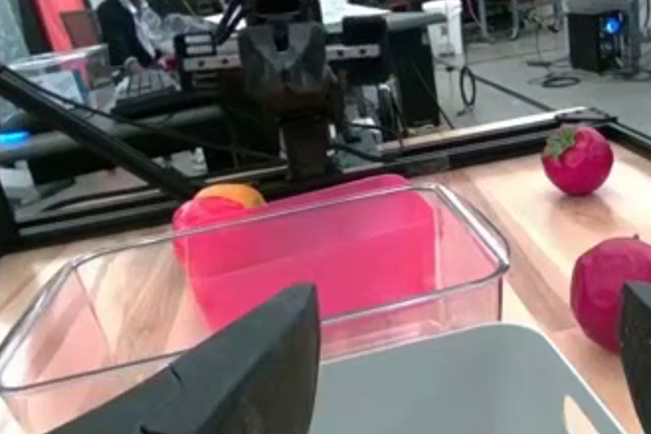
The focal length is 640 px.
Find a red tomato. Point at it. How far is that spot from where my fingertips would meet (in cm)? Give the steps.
Where the fingertips would meet: at (470, 318), depth: about 10.9 cm
Red tomato: at (580, 151), depth: about 61.0 cm
Ahead = object depth - fingertip depth = 61.0 - 10.9 = 50.1 cm
Right of the fingertips: about 15.4 cm
Down from the fingertips: about -7.3 cm
Straight-line distance = sqrt(ahead^2 + right^2 + down^2) = sqrt(50.1^2 + 15.4^2 + (-7.3)^2) = 52.9 cm
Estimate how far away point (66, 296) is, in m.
0.366
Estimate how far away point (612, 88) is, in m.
4.440
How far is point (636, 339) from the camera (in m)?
0.098
